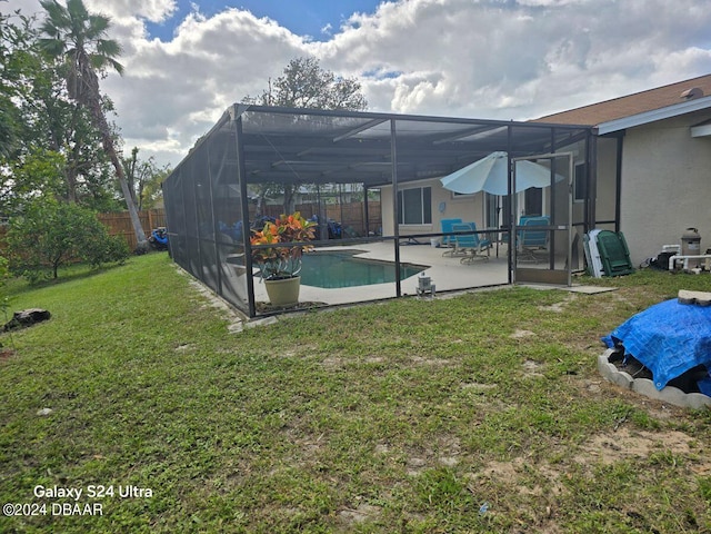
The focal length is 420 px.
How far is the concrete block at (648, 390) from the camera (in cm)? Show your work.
Edges: (633, 382), (660, 394)
Physical size ~ 18.5 cm
Size in the image = sqrt((660 - 633)**2 + (394 - 382)**2) = 30 px
Depth = focal length * physical size / size in the image = 420 * 18.5 / 30 = 259.0 cm
